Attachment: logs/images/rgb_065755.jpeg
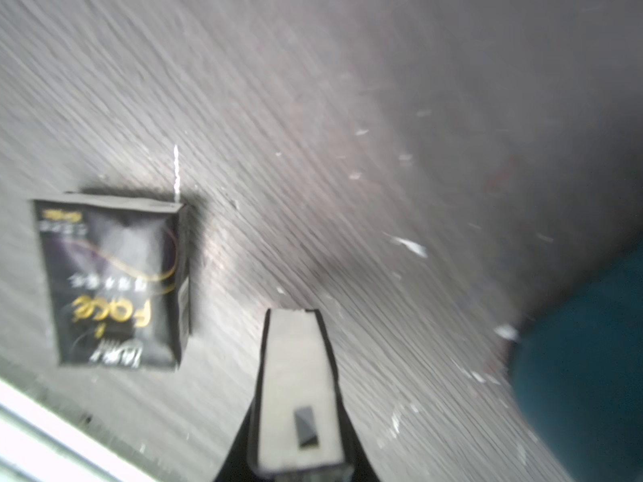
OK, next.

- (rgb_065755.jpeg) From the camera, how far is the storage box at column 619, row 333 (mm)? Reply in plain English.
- Approximately 119 millimeters.
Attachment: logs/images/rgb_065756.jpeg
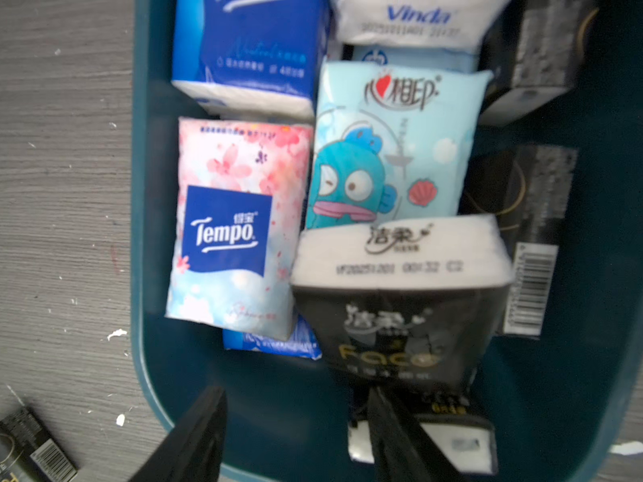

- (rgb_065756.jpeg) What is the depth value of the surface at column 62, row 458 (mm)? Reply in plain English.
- Roughly 185 millimeters.
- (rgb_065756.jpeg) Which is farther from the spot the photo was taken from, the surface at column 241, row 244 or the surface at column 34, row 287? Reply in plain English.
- The surface at column 34, row 287, I'd say.
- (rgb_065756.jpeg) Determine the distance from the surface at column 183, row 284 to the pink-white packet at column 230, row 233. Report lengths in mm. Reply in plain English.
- About 26 millimeters apart.
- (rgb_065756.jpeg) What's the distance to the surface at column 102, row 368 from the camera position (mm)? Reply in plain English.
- I'd say 181 millimeters.
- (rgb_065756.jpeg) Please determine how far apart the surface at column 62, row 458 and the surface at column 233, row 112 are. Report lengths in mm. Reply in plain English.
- About 264 millimeters, straight-line.
